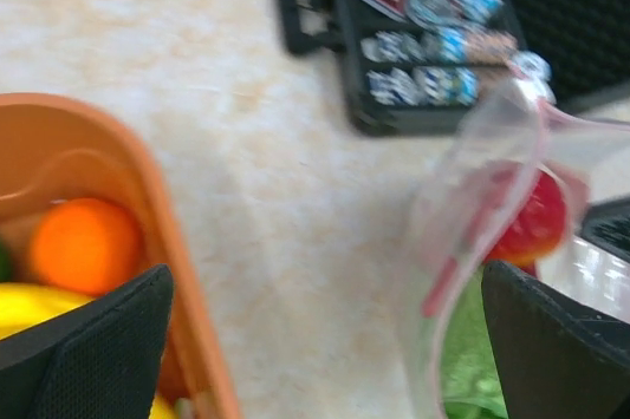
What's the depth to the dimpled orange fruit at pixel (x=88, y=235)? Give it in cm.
34.9cm
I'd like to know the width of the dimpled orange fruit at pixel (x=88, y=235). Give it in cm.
7.1cm
